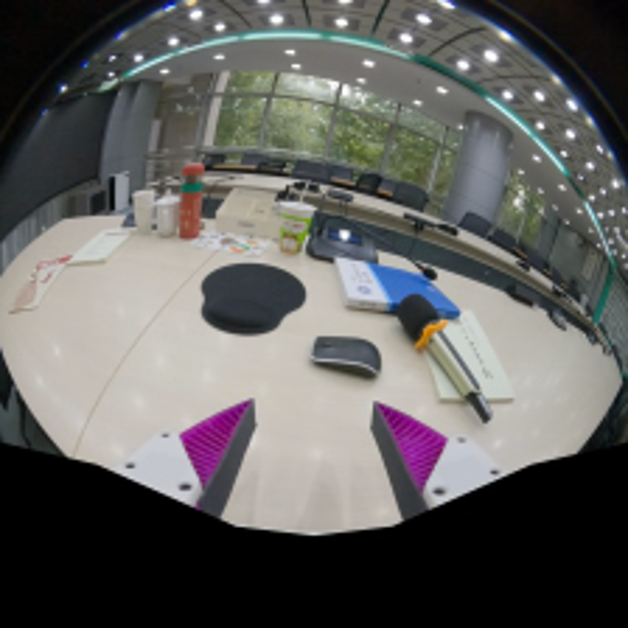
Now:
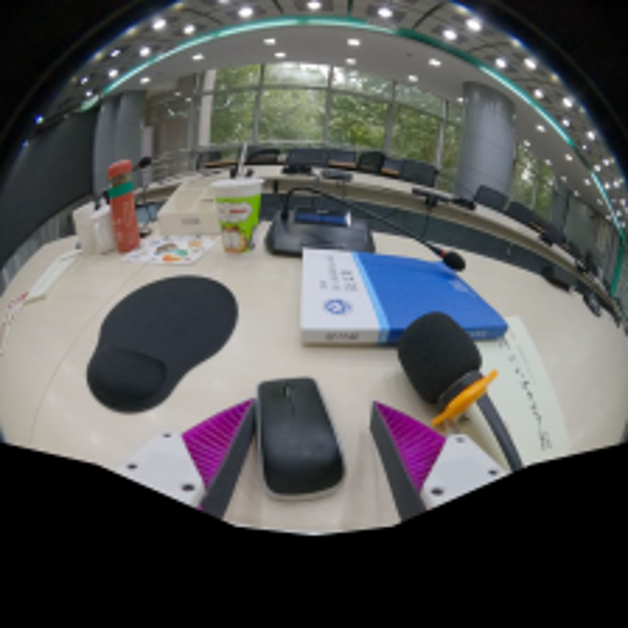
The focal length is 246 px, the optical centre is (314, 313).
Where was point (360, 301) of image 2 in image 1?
[374, 288]
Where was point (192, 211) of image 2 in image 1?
[248, 217]
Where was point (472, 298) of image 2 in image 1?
[439, 295]
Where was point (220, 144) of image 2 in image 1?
[223, 146]
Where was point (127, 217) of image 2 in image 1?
[195, 210]
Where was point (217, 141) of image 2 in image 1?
[219, 142]
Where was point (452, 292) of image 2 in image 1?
[426, 291]
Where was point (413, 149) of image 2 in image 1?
[407, 169]
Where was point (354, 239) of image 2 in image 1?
[364, 253]
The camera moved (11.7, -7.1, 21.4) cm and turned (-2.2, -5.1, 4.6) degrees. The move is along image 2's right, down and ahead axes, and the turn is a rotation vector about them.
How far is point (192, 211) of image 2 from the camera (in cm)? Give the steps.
Match in image 1: (248, 217)
Lens distortion: too large to triangulate
Depth ≈ 48.7 cm
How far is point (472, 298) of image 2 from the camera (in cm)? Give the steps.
Match in image 1: (439, 295)
Lens distortion: too large to triangulate
Depth ≈ 31.9 cm
